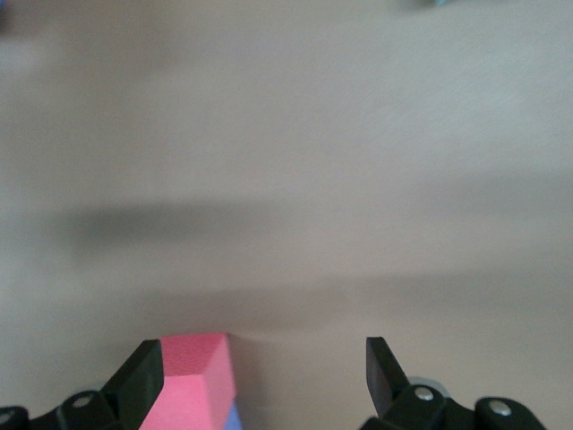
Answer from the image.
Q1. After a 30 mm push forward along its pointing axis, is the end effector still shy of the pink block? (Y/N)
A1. Y

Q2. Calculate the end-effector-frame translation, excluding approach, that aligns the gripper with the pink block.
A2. left by 50 mm, down by 67 mm

